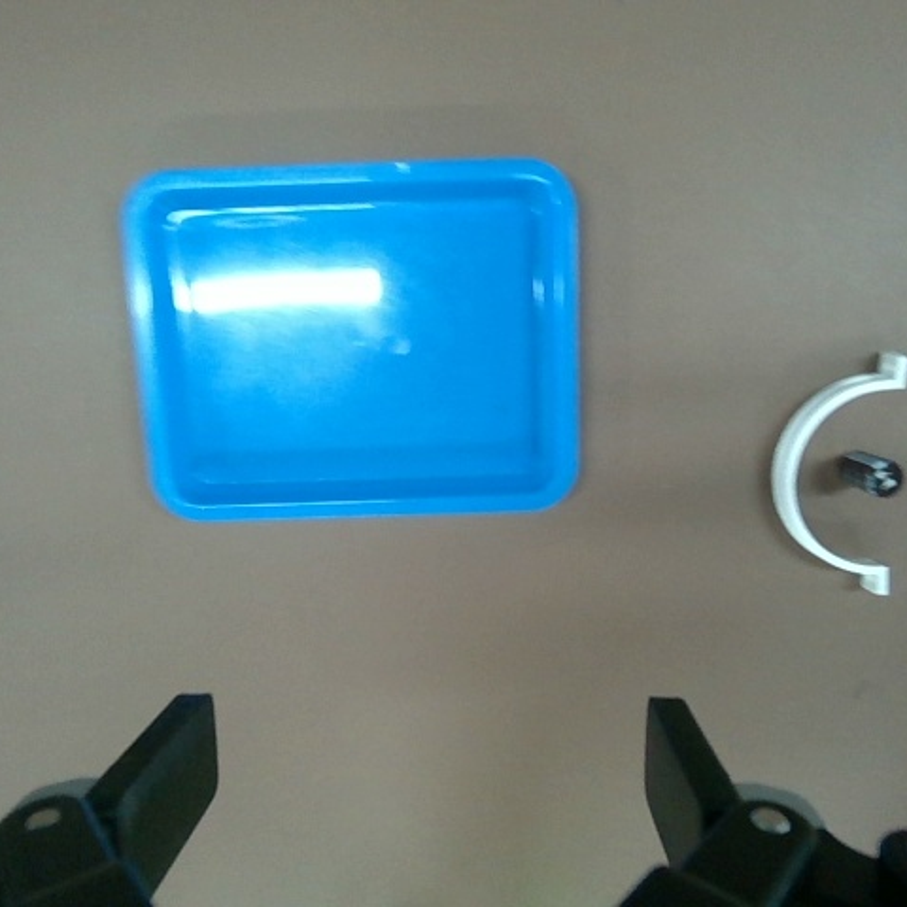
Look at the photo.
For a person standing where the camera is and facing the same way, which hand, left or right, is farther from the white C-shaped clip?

left

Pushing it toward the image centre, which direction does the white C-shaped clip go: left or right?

left

